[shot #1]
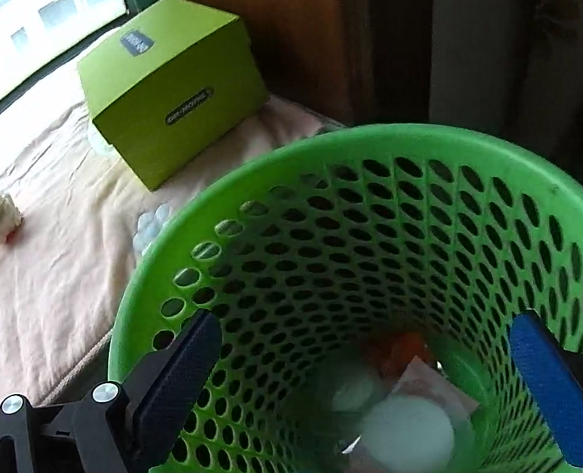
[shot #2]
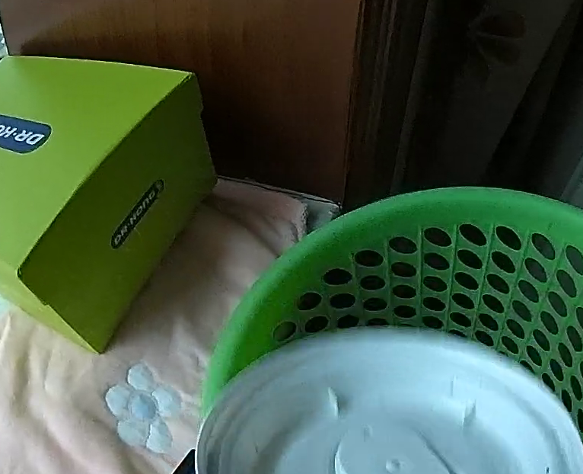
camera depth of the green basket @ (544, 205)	0.252 m
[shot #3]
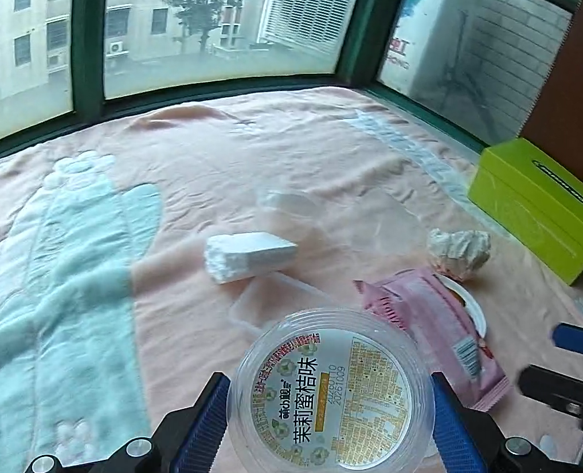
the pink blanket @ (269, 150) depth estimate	0.472 m
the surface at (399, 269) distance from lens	0.329 m
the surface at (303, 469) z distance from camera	0.103 m
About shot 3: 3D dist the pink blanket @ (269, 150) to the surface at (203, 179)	0.115 m
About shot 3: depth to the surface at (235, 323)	0.257 m
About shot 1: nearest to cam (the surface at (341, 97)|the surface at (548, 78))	The surface at (341, 97)
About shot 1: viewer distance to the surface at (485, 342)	0.297 m
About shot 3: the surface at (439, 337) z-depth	0.219 m
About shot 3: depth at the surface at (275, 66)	0.716 m
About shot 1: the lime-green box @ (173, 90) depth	0.266 m
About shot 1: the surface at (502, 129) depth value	0.524 m
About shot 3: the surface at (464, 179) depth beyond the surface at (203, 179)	0.121 m
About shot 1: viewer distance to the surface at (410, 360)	0.327 m
